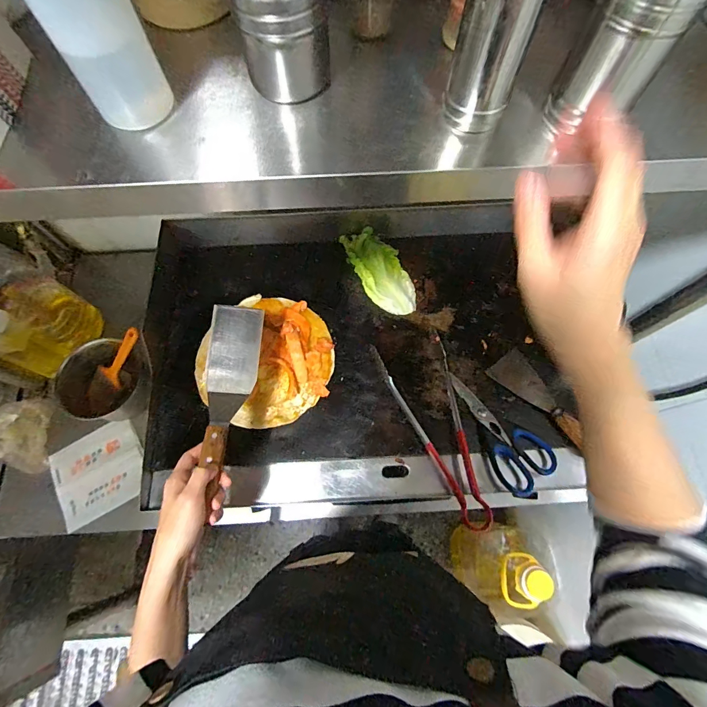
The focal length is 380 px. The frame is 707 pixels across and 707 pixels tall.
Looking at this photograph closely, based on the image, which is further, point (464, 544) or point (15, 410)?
point (464, 544)

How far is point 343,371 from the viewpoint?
61.5cm

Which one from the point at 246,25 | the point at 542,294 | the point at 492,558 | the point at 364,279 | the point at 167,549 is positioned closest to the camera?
the point at 542,294

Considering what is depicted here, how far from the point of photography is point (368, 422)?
581mm

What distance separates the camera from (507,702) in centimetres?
20.8

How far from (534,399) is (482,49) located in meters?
0.476

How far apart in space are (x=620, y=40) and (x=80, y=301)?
91.2 cm

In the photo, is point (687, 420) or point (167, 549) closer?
point (167, 549)

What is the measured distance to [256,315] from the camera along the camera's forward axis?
539 mm

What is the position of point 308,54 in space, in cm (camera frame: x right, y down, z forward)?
(-3.5, -23.3, 29.5)

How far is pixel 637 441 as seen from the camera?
0.912ft

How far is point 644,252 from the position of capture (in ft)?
2.320

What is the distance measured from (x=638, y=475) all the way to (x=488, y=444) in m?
0.280

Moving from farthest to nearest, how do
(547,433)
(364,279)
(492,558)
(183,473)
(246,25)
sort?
(492,558) > (364,279) > (547,433) > (183,473) > (246,25)

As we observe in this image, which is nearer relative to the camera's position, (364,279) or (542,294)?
(542,294)

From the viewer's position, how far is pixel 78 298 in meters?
0.769

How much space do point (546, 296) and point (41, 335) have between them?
0.890 metres

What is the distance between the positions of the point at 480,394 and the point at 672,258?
428 mm

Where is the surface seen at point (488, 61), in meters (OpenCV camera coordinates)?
(0.096, -0.208, 0.269)

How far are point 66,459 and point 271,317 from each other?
1.590 feet

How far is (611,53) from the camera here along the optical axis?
0.865ft

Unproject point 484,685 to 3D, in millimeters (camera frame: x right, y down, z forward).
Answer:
(75, 190, 217)

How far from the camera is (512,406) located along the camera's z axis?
0.597m
